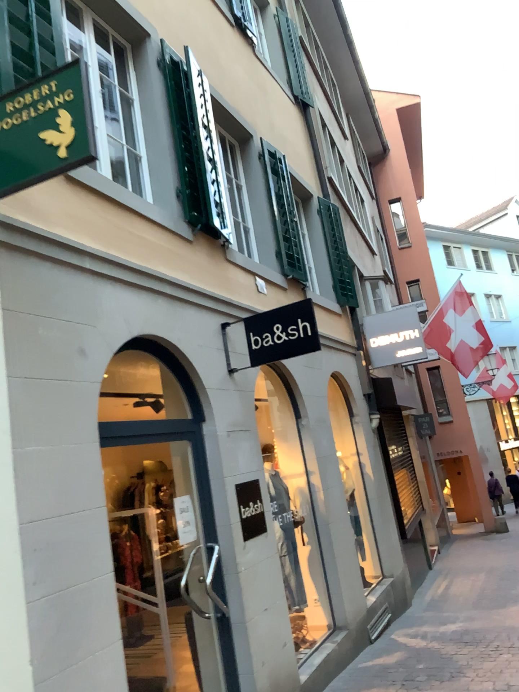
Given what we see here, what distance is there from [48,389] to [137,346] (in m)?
0.97

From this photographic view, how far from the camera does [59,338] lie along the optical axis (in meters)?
2.94

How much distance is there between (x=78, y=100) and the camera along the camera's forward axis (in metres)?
2.40

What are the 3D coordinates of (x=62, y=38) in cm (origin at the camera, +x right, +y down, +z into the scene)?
(-112, -172, 331)

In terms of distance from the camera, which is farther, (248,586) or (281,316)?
(281,316)

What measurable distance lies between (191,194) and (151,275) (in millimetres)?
1131

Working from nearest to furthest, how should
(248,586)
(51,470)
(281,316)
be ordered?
(51,470)
(248,586)
(281,316)

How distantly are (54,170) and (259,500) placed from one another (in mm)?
2930

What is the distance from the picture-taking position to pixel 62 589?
2.57 meters

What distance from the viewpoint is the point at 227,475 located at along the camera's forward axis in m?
4.20

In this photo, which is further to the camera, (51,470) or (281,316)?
(281,316)

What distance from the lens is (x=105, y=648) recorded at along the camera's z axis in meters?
2.70

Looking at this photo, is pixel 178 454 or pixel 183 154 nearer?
pixel 178 454

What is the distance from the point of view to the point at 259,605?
404 cm

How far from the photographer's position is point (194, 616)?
13.8ft

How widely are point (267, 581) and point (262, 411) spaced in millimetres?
1371

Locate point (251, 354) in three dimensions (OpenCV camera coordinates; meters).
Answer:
(-0.05, 0.12, 4.50)

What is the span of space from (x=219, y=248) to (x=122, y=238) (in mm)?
1356

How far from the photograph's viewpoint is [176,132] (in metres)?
4.75

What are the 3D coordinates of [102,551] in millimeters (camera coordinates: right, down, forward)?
(-755, 1034, 2811)

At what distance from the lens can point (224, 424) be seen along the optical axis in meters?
4.28

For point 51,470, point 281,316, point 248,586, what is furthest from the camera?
point 281,316

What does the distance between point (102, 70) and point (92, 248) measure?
6.43ft
